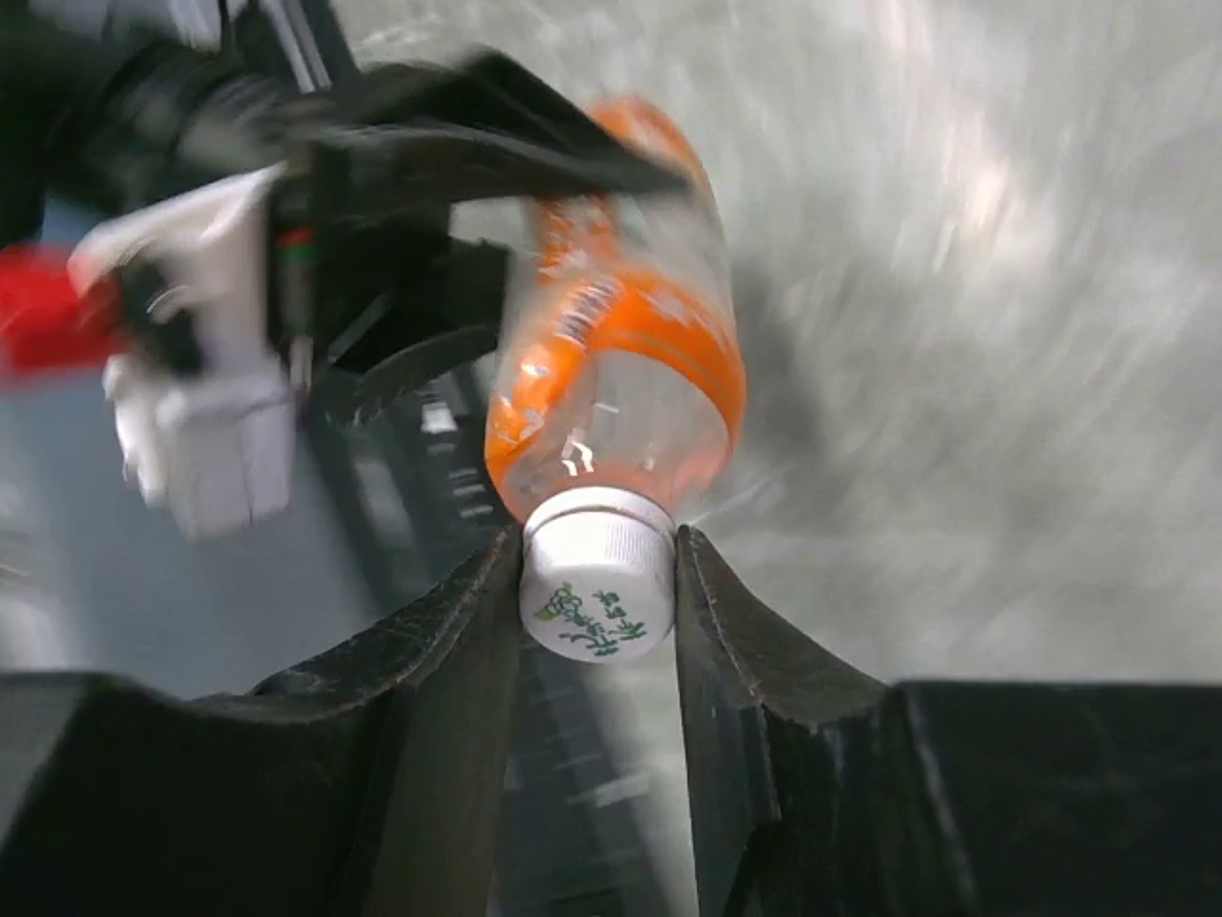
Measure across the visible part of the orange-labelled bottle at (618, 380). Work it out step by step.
Real span ≈ 6.5 cm
Edge pixels: (503, 360), (744, 403)
Span in pixels = √((744 - 503)² + (403 - 360)²) = 245 px
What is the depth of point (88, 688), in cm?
3.4
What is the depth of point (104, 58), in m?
0.204
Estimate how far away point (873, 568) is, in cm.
36.2
